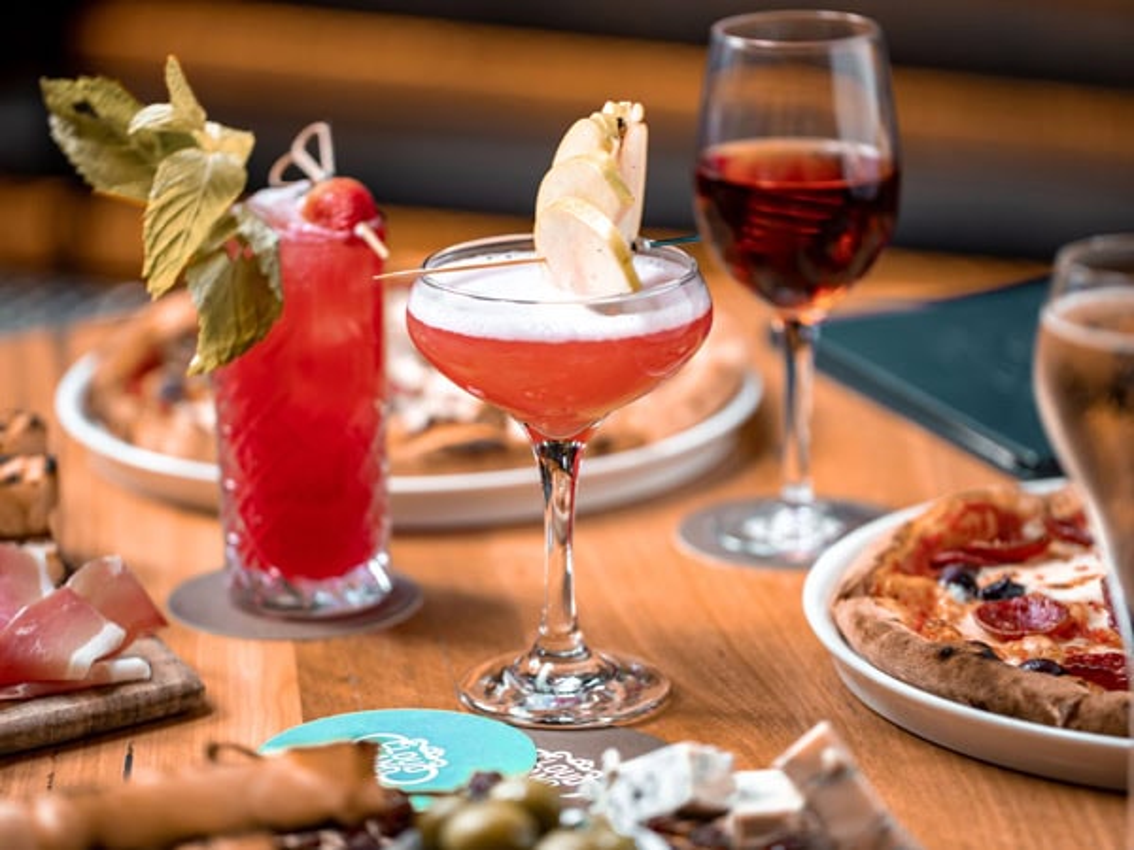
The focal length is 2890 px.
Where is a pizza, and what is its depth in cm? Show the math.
Location: (414, 395)
Edge pixels: (91, 384), (721, 407)
Size in the image = √((721 - 91)² + (407 - 384)²) = 630 px
Actual size ≈ 26.6 cm
Depth = focal length · actual size / size in the image = 2890 · 26.6 / 630 = 122.0 cm
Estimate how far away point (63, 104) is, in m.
1.02
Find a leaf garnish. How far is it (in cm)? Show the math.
Location: (176, 201)
Edge pixels: (97, 80), (263, 337)
Size in the image = √((263 - 97)² + (337 - 80)²) = 306 px
Actual size ≈ 10.6 cm
Depth = focal length · actual size / size in the image = 2890 · 10.6 / 306 = 100.1 cm
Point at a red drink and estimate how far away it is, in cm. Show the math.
Location: (309, 431)
Edge pixels: (293, 193), (301, 612)
Size in the image = √((301 - 293)² + (612 - 193)²) = 419 px
Actual size ≈ 15.3 cm
Depth = focal length · actual size / size in the image = 2890 · 15.3 / 419 = 105.5 cm
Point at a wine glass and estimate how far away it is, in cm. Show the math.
Location: (794, 227)
Edge pixels: (775, 563), (806, 12)
Size in the image = √((806 - 775)² + (563 - 12)²) = 552 px
Actual size ≈ 21.3 cm
Depth = focal length · actual size / size in the image = 2890 · 21.3 / 552 = 111.5 cm
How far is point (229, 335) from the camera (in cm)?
99.2
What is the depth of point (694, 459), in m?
1.19
